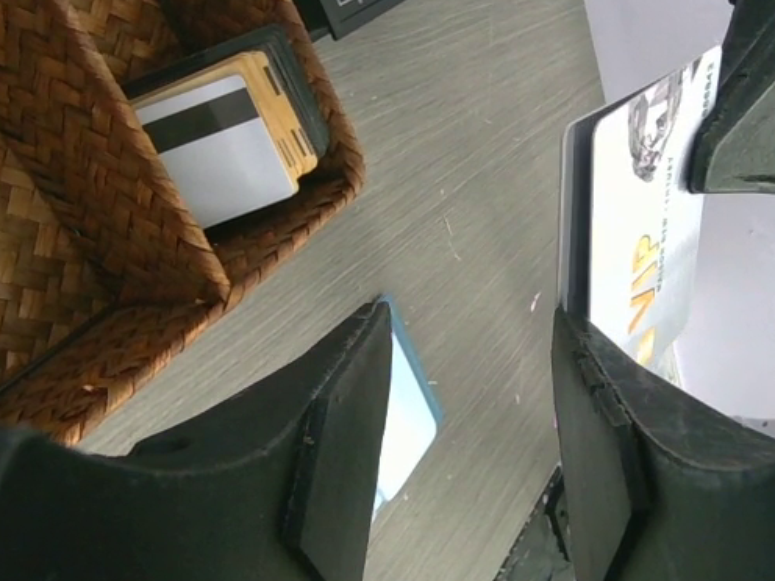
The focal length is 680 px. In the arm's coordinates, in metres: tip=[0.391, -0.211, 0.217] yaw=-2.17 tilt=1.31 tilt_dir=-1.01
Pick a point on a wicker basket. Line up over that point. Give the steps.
Wicker basket: pixel (25, 275)
Where the gripper would land: (31, 341)
Error right in the image ~ -0.005 m
Error up in the image ~ 0.025 m
Image right, in the arm's axes = (cos(yaw), sin(yaw)) = (cos(-2.17), sin(-2.17)) = (-0.564, -0.826)
Image up, in the arm's axes = (-sin(yaw), cos(yaw)) = (0.826, -0.564)
Move = error right * image right + error up * image up = -0.005 * (-0.564, -0.826) + 0.025 * (0.826, -0.564) = (0.023, -0.010) m
Goal = tip + move = (0.391, -0.211) + (0.023, -0.010) = (0.414, -0.221) m
Distance to move = sqrt(0.023**2 + (-0.010)**2) = 0.025 m
Lined up to begin with (within 0.02 m)? 0.025 >= 0.02, so no
